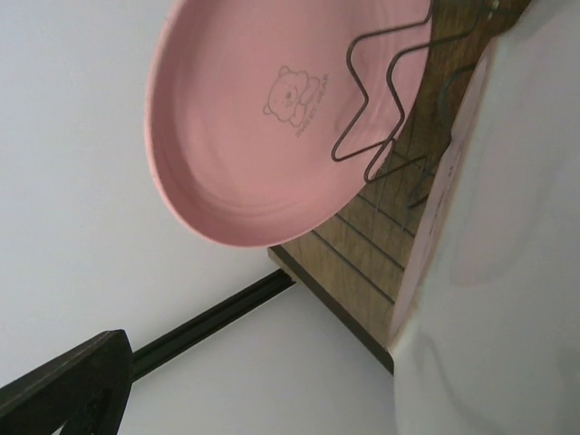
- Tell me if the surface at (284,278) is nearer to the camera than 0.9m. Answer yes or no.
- yes
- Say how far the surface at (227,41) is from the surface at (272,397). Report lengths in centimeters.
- approx. 46.7cm
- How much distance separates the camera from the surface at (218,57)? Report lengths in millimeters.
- approx. 172mm
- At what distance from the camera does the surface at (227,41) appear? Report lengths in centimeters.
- approx. 16.9cm
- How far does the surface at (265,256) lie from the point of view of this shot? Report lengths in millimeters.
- approx. 636mm
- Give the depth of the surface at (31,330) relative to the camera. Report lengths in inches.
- approx. 16.9in
